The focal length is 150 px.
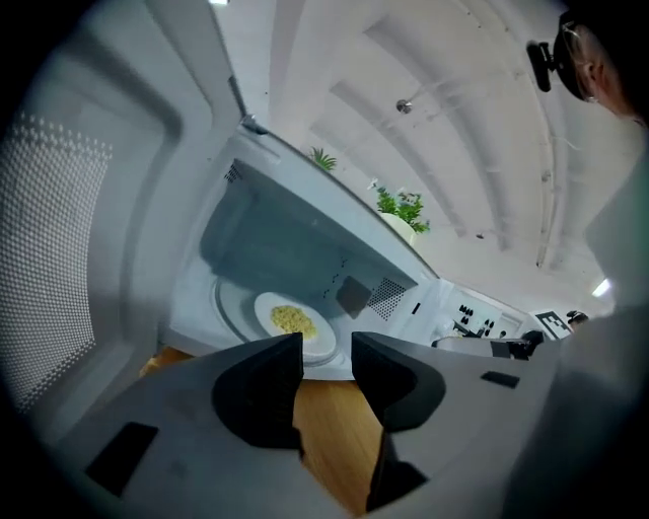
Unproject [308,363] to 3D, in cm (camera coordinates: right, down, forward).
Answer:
(-2.5, 14.6, 19.0)

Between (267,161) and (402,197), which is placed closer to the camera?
(267,161)

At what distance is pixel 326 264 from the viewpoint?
42.1 centimetres

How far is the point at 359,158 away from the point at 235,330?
180.37 inches

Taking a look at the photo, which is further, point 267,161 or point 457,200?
point 457,200

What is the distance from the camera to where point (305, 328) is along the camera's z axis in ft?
0.816

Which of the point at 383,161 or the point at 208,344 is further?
the point at 383,161

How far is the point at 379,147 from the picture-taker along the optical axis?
9.695 feet

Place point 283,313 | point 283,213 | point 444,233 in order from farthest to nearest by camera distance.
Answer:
point 444,233, point 283,213, point 283,313

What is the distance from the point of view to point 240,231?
0.319m

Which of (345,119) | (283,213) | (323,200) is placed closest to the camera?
(323,200)

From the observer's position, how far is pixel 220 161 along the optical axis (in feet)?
0.290

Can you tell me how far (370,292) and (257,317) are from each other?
207 millimetres

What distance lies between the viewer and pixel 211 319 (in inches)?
6.10

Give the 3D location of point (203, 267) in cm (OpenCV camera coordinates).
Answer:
(-19.8, 1.2, 20.7)

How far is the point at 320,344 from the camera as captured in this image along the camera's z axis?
0.235 m

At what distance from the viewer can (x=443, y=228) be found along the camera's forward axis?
4256 mm

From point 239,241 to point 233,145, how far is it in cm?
27.3

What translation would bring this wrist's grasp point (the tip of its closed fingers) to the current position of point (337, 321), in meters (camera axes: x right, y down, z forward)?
(0.015, 0.086, 0.218)

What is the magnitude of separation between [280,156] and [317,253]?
308 millimetres

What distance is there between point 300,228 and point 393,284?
248 millimetres

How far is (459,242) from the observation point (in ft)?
13.244

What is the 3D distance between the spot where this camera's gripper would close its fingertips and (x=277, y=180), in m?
0.125

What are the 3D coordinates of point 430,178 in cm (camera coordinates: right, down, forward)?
(243.4, -190.6, 295.8)

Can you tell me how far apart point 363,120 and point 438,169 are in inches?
74.64

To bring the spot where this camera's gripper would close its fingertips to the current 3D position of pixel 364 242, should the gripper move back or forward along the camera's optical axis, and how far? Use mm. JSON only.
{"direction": "forward", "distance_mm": 47}

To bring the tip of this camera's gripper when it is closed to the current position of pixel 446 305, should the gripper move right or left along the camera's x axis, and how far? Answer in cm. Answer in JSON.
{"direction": "right", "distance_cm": 19.7}
